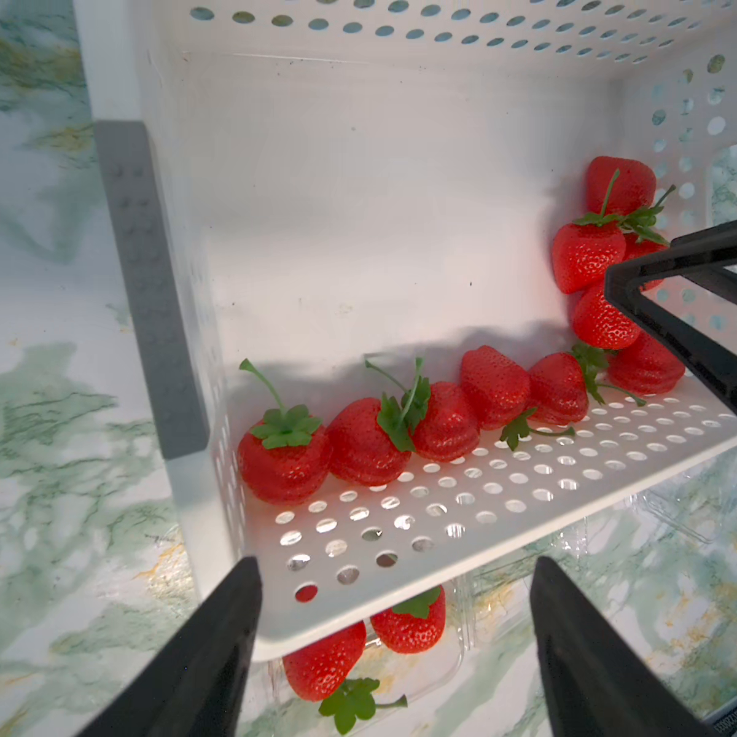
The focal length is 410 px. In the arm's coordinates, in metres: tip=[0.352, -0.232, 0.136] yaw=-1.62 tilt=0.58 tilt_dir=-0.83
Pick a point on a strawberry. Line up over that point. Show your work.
Strawberry: pixel (284, 449)
Going straight down, the gripper lands at: (299, 462)
Offset right in the picture ≈ -0.005 m
Offset up in the picture ≈ 0.005 m
Picture right, in the arm's axes = (cos(yaw), sin(yaw)) = (cos(-1.62), sin(-1.62)) = (-0.049, -0.999)
Picture up, in the arm's axes = (-sin(yaw), cos(yaw)) = (0.999, -0.049)
Move = offset right × picture right + offset up × picture up = -0.005 × (-0.049, -0.999) + 0.005 × (0.999, -0.049) = (0.005, 0.005) m
Target = tip + move = (0.352, -0.232) + (0.005, 0.005) = (0.357, -0.227) m
Distance to move = √(0.005² + 0.005²) = 0.007 m
Lined up to begin with (within 0.02 m)? 0.007 < 0.02, so yes
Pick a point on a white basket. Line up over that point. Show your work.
White basket: pixel (370, 167)
Going straight down, the gripper lands at: (299, 462)
Offset right in the picture ≈ 0.044 m
Offset up in the picture ≈ 0.127 m
Picture right, in the arm's axes = (cos(yaw), sin(yaw)) = (cos(-1.62), sin(-1.62)) = (-0.049, -0.999)
Picture up, in the arm's axes = (-sin(yaw), cos(yaw)) = (0.999, -0.049)
Move = offset right × picture right + offset up × picture up = 0.044 × (-0.049, -0.999) + 0.127 × (0.999, -0.049) = (0.125, -0.050) m
Target = tip + move = (0.352, -0.232) + (0.125, -0.050) = (0.477, -0.282) m
Distance to move = √(0.125² + (-0.050)²) = 0.135 m
Lined up to begin with (within 0.02 m)? 0.135 ≥ 0.02, so no
